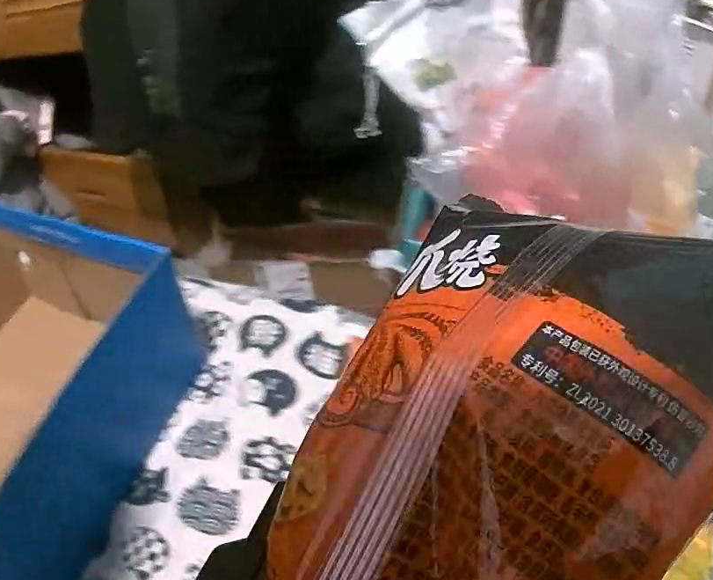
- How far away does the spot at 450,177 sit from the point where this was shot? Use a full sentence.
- The spot at 450,177 lies at roughly 0.427 m from the camera.
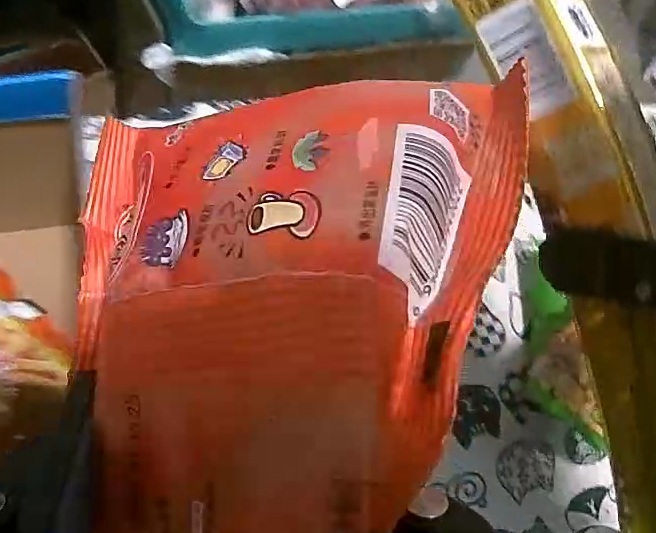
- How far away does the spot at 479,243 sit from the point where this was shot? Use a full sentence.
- The spot at 479,243 lies at roughly 0.100 m from the camera.
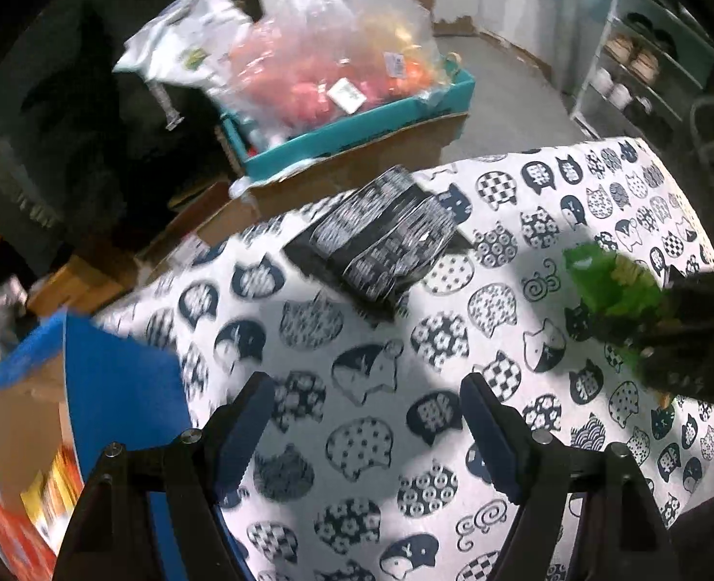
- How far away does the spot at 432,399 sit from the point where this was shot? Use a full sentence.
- The spot at 432,399 lies at roughly 0.179 m from the camera.
